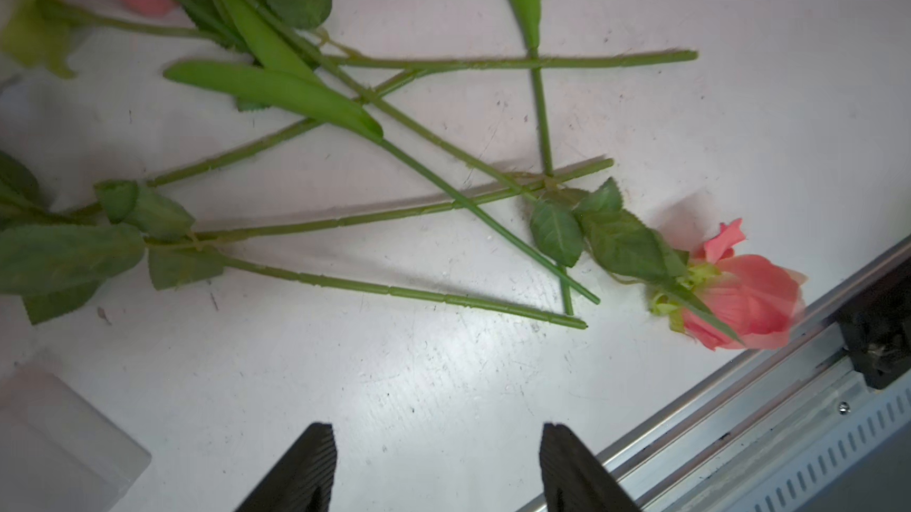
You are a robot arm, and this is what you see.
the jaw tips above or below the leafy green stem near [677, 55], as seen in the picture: below
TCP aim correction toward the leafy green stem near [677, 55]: right: 16.3 centimeters, up: 8.7 centimeters
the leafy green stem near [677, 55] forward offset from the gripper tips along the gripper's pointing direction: 20.3 centimeters
